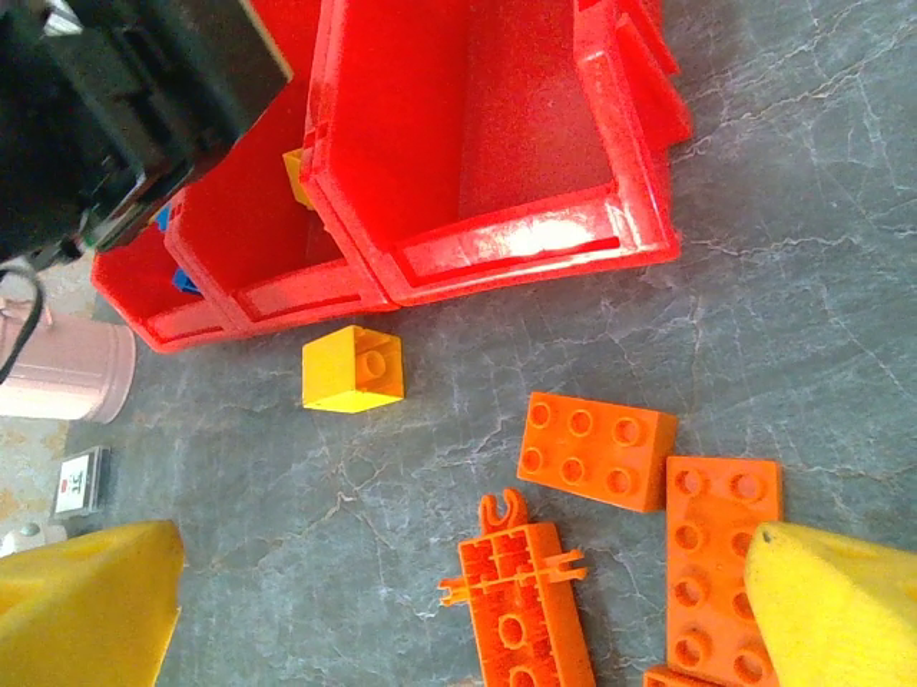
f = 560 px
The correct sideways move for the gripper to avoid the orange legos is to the left.
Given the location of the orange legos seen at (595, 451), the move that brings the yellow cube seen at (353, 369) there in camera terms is 9.3 cm to the right, 2.3 cm down and 6.8 cm back.
